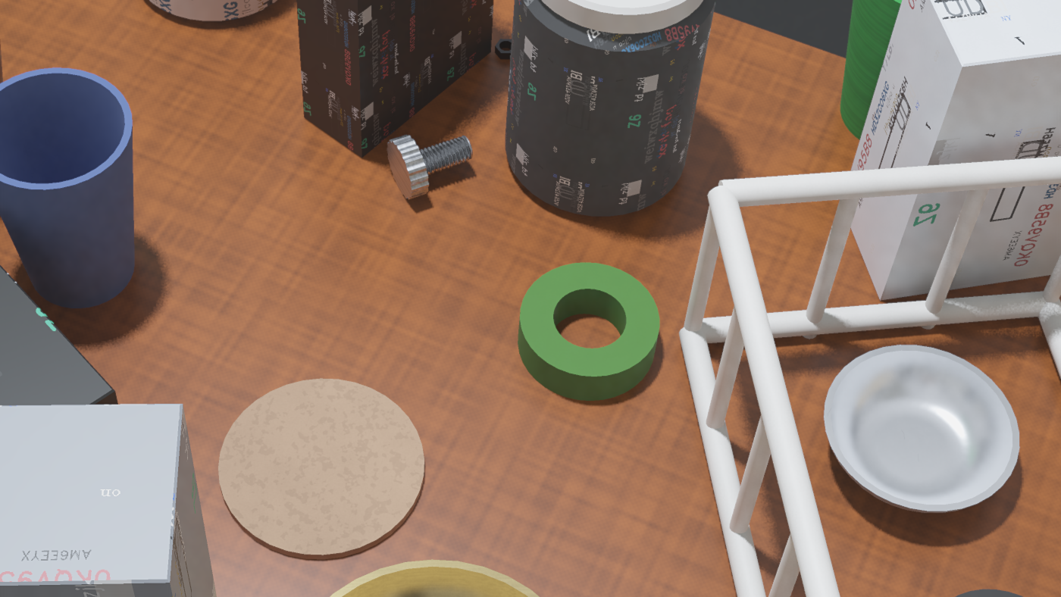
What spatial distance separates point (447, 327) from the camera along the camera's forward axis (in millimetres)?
823

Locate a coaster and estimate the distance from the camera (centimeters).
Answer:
(321, 469), 77.2 centimeters

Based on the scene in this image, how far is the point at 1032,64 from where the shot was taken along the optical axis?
72.8cm

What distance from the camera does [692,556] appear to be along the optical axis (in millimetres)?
762

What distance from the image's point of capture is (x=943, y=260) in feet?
2.62

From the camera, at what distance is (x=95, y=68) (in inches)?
35.53

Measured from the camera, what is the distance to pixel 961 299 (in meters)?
0.83

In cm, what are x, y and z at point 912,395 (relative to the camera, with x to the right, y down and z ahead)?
(16.6, 4.2, 80.8)

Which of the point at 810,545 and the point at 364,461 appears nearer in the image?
the point at 810,545

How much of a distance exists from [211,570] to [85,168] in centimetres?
22.8

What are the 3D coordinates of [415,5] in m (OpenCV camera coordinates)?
(-0.052, -0.132, 0.836)

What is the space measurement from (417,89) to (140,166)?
135 millimetres

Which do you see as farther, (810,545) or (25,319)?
(25,319)

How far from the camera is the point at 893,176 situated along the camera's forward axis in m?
0.75

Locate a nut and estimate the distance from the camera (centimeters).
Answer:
(503, 45), 92.4 centimeters

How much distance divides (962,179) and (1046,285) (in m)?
0.11

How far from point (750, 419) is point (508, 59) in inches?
9.18

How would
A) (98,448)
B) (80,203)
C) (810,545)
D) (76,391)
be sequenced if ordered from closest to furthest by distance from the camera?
1. (98,448)
2. (810,545)
3. (76,391)
4. (80,203)

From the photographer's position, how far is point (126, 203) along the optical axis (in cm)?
78.1
